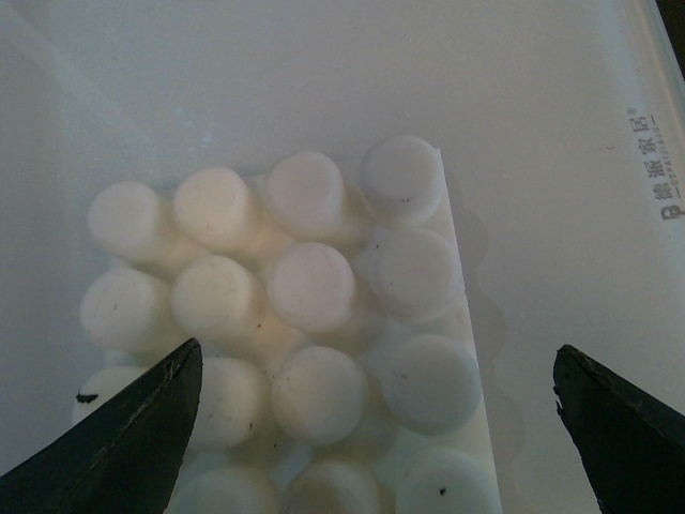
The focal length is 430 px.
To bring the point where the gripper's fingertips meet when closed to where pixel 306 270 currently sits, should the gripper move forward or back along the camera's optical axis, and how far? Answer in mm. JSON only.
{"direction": "forward", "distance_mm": 27}

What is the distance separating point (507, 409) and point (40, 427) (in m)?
0.169

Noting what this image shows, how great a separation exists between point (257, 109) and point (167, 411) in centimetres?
13.9

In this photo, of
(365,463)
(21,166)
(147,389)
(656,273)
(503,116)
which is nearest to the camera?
(147,389)

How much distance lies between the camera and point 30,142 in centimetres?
19.7

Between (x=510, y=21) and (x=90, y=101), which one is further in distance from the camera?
(x=90, y=101)

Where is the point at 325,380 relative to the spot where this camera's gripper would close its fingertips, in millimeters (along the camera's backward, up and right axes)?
(-19, -11, -13)

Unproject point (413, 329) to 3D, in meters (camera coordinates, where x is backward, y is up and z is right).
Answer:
(-0.130, -0.021, 0.022)

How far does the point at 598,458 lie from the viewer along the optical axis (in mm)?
85

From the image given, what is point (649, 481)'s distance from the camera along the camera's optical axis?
0.074m

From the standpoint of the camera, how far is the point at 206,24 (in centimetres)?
20.1

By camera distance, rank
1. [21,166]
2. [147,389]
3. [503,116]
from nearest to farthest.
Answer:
[147,389], [503,116], [21,166]

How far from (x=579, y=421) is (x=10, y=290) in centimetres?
21.0

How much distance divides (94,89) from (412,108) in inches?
5.89

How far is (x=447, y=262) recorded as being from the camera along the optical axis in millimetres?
122

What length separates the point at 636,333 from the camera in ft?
0.455

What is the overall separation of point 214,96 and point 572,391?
0.177 metres

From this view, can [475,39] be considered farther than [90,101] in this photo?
No

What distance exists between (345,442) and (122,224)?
0.330ft

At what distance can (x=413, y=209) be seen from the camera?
130mm

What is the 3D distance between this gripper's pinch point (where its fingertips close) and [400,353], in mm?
20

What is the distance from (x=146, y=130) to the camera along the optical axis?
18.9 centimetres

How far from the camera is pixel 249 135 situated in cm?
18.1

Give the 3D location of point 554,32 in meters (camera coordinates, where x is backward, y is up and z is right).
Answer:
(-0.173, 0.094, 0.087)

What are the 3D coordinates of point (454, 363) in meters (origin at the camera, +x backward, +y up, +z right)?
(-0.115, -0.027, 0.030)

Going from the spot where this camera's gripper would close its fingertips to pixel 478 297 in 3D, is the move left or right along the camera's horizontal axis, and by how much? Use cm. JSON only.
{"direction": "right", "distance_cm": 3.9}
